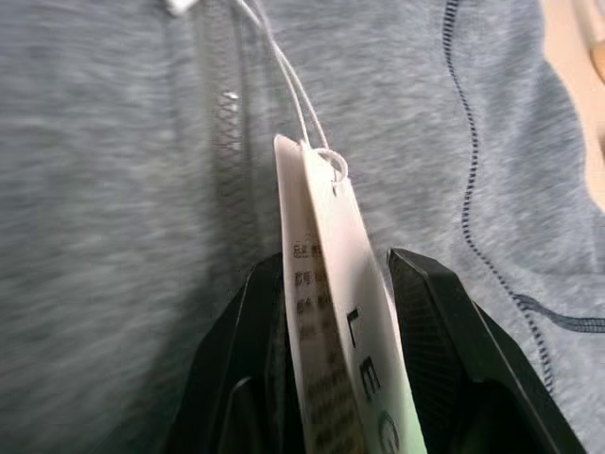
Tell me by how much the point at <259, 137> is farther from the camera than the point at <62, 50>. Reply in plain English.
24 millimetres, approximately.
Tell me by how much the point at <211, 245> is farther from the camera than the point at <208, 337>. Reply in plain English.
22 millimetres, approximately.
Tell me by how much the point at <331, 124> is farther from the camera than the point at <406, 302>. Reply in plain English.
28 millimetres, approximately.
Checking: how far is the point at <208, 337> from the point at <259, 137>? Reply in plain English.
roughly 57 millimetres
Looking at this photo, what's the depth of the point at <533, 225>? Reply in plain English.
About 160 millimetres from the camera.
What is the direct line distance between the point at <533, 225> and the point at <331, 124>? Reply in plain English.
Roughly 106 millimetres in a straight line.
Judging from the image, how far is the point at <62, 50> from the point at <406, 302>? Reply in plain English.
About 93 millimetres apart.
